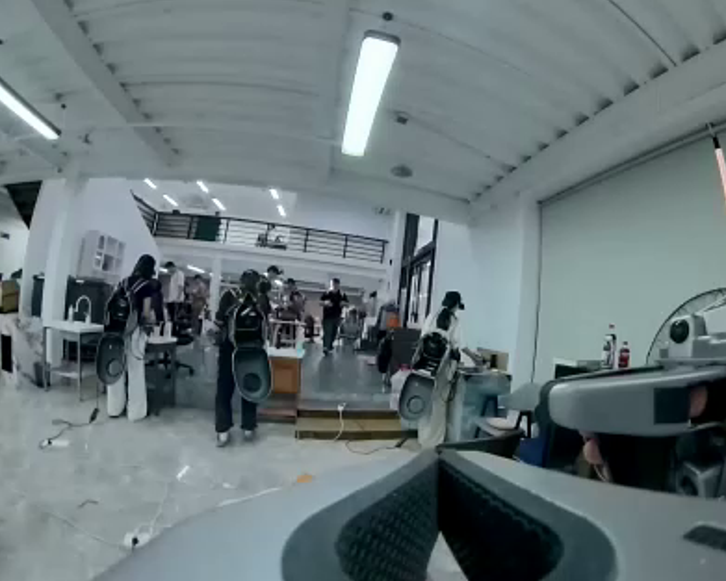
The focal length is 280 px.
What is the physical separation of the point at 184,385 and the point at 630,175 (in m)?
4.70

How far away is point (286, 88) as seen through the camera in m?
1.96

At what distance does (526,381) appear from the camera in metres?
2.25

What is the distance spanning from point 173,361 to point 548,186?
168.75 inches

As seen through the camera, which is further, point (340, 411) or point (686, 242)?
point (340, 411)

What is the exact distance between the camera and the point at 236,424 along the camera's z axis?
260.5 centimetres

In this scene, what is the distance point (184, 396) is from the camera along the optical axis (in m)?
2.98

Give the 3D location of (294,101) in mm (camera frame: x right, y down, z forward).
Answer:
(-609, -1522, 2112)

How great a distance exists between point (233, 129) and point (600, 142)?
305.3 cm

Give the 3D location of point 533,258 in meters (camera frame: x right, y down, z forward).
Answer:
(1.621, -0.336, 2.368)

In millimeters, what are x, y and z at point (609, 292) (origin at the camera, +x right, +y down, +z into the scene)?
(1770, -21, 1540)

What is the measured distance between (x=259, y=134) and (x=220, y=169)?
78.5cm

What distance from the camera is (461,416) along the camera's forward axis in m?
2.14

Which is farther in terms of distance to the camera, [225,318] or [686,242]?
[225,318]

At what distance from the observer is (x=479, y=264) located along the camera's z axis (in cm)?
315.8

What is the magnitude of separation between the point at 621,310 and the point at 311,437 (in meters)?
2.81

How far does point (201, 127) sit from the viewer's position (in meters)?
2.51

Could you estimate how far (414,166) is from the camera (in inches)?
112.28

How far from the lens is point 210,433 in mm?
2356

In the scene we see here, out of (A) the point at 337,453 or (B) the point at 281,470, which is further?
(A) the point at 337,453

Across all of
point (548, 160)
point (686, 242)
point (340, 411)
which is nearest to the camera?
point (686, 242)

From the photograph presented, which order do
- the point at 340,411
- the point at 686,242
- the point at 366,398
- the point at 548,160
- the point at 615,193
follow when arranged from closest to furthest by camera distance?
1. the point at 686,242
2. the point at 615,193
3. the point at 548,160
4. the point at 340,411
5. the point at 366,398

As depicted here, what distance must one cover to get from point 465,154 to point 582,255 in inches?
56.92
